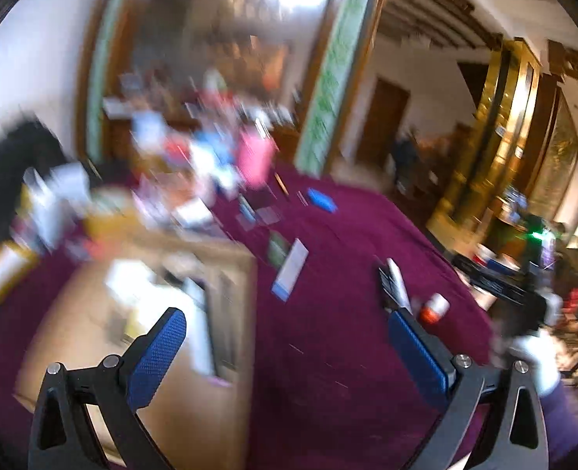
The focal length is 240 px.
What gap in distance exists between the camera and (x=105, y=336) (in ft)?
0.651

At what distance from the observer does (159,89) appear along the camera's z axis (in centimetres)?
113.9

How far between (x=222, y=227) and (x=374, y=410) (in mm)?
400

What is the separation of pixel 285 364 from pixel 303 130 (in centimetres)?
130.3

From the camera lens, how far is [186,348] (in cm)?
22.8

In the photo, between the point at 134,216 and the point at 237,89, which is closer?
the point at 134,216

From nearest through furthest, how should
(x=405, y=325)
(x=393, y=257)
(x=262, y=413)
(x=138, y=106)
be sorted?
(x=405, y=325) < (x=262, y=413) < (x=393, y=257) < (x=138, y=106)

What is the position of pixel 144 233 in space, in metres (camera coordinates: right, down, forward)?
(-0.219, -0.003, 0.316)

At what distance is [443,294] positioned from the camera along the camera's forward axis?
0.438 metres

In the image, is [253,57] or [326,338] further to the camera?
[253,57]

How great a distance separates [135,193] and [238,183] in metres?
0.262

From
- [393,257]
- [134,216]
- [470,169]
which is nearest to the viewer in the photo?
[134,216]

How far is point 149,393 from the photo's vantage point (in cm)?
6.7

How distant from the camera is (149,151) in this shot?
0.417 meters

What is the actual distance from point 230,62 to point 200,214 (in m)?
1.223

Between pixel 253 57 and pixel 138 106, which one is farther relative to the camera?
pixel 253 57

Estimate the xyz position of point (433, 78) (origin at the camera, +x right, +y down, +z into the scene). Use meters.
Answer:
(3.125, -3.386, 3.664)

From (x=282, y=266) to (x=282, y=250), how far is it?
0.040 meters

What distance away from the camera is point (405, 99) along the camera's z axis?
4.158m

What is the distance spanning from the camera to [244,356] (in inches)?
9.52

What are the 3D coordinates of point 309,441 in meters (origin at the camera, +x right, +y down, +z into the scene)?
(0.021, 0.208, 0.174)

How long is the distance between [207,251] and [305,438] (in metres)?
0.277

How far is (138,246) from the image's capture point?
322 mm
